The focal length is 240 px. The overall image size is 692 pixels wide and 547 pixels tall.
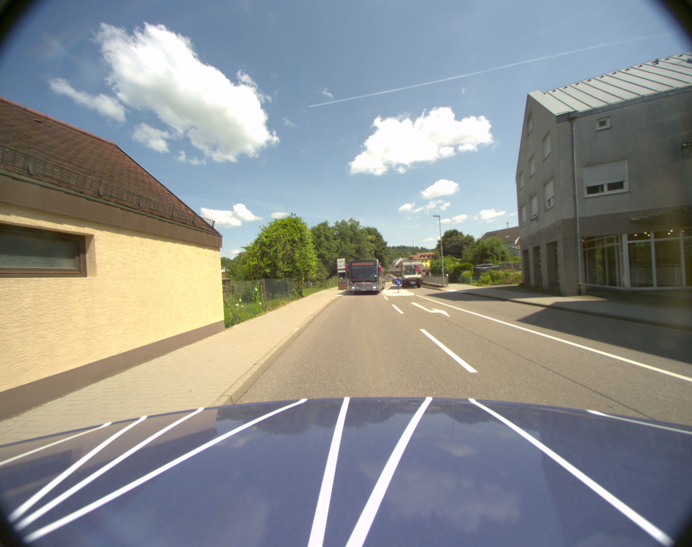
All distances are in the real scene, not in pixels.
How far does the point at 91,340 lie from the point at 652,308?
15065 mm

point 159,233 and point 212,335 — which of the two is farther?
point 212,335

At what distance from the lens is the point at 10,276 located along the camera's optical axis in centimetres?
277

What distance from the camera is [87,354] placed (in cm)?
334

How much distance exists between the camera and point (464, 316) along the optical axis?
9382 millimetres

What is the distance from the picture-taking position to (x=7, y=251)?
8.90 feet

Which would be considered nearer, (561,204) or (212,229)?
(212,229)

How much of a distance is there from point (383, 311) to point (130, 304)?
915cm

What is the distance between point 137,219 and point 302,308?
8.30m

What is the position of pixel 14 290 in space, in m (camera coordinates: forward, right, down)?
(2.78, -3.81, 0.17)

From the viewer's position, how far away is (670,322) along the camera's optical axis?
6.53 m

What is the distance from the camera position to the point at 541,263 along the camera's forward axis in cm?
1618

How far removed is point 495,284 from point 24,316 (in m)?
26.7

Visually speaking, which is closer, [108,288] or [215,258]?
[108,288]

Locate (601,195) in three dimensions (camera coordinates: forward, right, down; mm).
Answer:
(11222, 11733, -3698)

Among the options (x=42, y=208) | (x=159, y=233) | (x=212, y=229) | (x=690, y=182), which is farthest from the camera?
(x=690, y=182)

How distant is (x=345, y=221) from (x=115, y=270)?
174 feet

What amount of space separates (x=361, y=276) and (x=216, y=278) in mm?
21382

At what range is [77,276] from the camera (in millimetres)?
3374

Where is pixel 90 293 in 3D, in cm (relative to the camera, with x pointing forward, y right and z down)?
(342, -362, 24)

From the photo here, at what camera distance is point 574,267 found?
11.5m

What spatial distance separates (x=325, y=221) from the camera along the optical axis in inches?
2128

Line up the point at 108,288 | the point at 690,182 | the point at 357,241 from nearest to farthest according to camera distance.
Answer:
1. the point at 108,288
2. the point at 690,182
3. the point at 357,241
